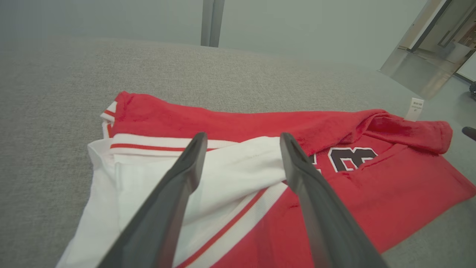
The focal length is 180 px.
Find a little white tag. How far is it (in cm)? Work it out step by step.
Pixel: (415, 108)
Edges: (411, 120), (418, 98)
Size in pixels = √((418 - 411)² + (120 - 98)²) = 23 px
Real size ≈ 3.0 cm
Depth = focal length × real size / size in pixels = 180 × 3.0 / 23 = 23.5 cm
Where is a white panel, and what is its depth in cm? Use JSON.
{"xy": [238, 167], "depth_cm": 14.2}
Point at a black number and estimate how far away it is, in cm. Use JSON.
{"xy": [351, 158], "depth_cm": 20.6}
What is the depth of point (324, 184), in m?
0.073
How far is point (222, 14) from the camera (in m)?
0.640
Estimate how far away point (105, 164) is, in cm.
12.5
